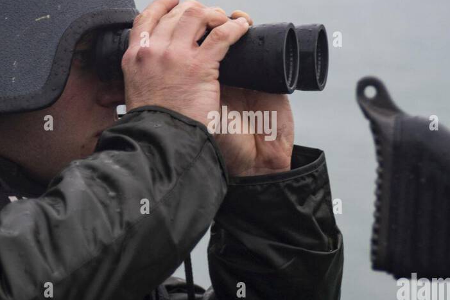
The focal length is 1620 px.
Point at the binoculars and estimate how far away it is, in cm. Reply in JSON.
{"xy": [247, 58], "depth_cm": 133.2}
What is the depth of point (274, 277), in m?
1.429
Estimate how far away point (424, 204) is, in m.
1.331
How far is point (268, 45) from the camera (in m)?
1.332
